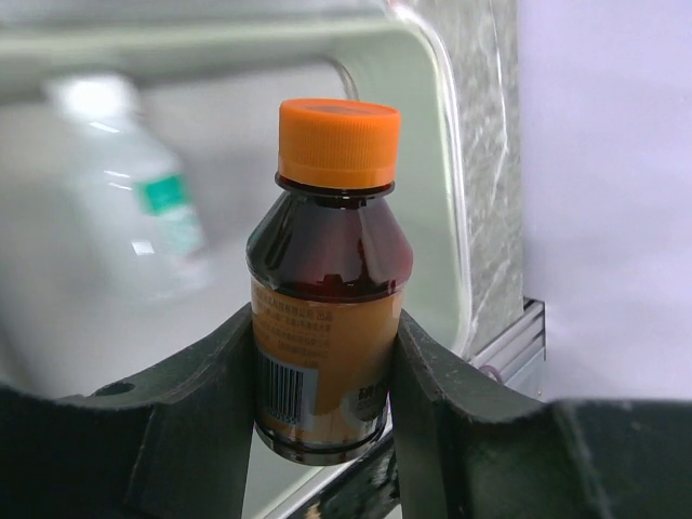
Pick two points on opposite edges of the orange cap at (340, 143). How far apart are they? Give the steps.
Real size ≈ 2.7 cm
Endpoints: (279, 139), (397, 148)
Size in the image = √((397 − 279)² + (148 − 139)²) = 118 px
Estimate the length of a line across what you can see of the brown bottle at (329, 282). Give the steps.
Real size ≈ 3.8 cm
Endpoints: (252, 282), (406, 282)
Size in the image = 406 − 252 = 154 px
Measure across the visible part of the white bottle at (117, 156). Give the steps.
Real size ≈ 9.6 cm
Endpoints: (88, 74), (168, 297)
Size in the image = √((168 − 88)² + (297 − 74)²) = 237 px
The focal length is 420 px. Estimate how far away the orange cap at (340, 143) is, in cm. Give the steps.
Distance from the camera = focal length × real size / size in the image = 420 × 2.7 / 118 = 9.6 cm
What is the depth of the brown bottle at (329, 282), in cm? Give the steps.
Distance from the camera = focal length × real size / size in the image = 420 × 3.8 / 154 = 10.4 cm
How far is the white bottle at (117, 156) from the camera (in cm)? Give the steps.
Distance from the camera = focal length × real size / size in the image = 420 × 9.6 / 237 = 17.0 cm
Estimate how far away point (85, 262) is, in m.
0.209
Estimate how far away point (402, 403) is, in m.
0.098
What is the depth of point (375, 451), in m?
0.378
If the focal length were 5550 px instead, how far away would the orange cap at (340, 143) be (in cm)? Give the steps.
Distance from the camera = focal length × real size / size in the image = 5550 × 2.7 / 118 = 127.0 cm
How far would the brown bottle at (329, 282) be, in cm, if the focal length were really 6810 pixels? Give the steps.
Distance from the camera = focal length × real size / size in the image = 6810 × 3.8 / 154 = 168.0 cm
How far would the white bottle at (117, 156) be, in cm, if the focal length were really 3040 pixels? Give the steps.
Distance from the camera = focal length × real size / size in the image = 3040 × 9.6 / 237 = 123.1 cm
